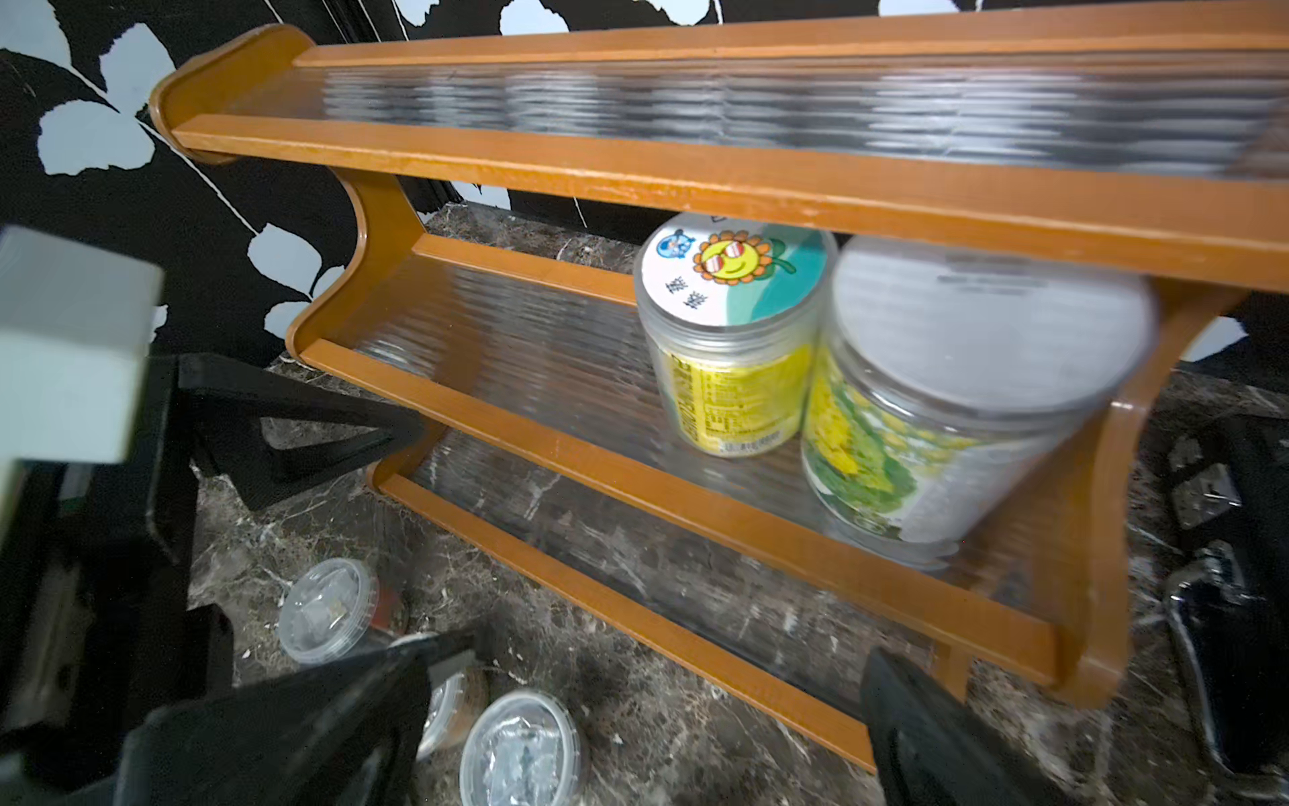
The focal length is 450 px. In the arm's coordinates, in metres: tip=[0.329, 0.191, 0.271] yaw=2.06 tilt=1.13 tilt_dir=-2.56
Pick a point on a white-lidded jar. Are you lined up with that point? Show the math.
White-lidded jar: pixel (732, 278)
Going straight down, the gripper lands at: (718, 752)
Offset right in the picture ≈ 0.034 m
Offset up in the picture ≈ 0.132 m
Picture right, in the arm's axes = (cos(yaw), sin(yaw)) = (cos(2.06), sin(2.06)) = (-0.470, 0.883)
Picture up, in the arm's axes = (-sin(yaw), cos(yaw)) = (-0.883, -0.470)
Move = offset right · picture right + offset up · picture up = 0.034 · (-0.470, 0.883) + 0.132 · (-0.883, -0.470) = (-0.133, -0.032) m
Goal = tip + move = (0.329, 0.191) + (-0.133, -0.032) = (0.196, 0.159) m
Distance to move = √((-0.133)² + (-0.032)²) = 0.137 m
Lined up (within 0.02 m)? 0.137 ≥ 0.02, so no
